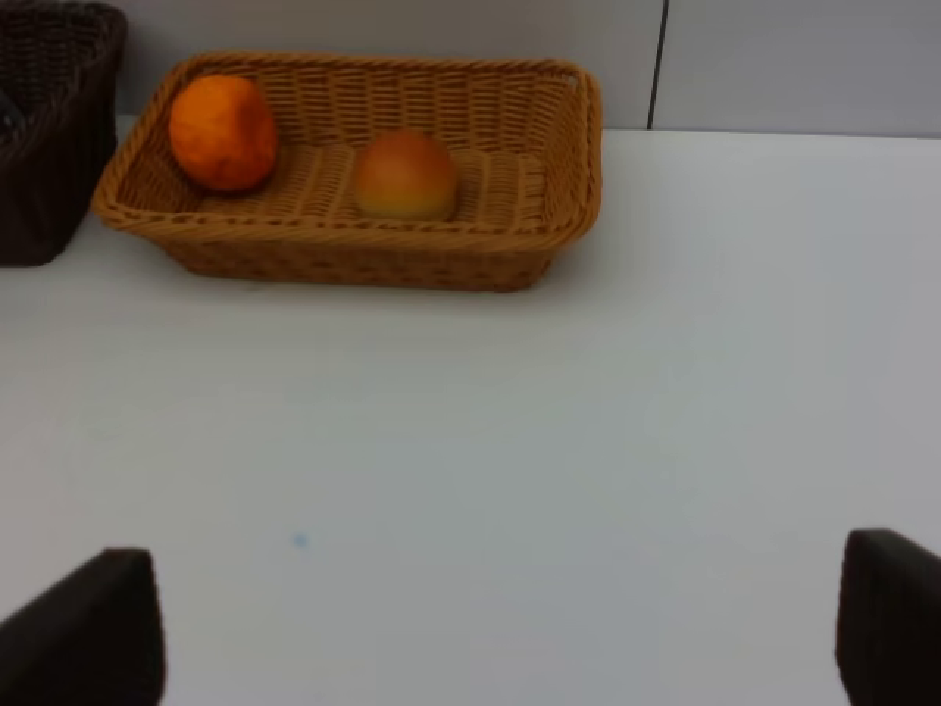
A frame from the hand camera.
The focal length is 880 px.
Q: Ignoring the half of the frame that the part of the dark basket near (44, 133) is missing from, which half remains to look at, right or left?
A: Left
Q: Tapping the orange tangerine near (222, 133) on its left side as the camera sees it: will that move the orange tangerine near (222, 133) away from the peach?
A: No
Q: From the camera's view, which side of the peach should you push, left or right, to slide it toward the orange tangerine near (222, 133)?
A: Right
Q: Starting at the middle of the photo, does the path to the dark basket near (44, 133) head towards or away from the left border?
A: Towards
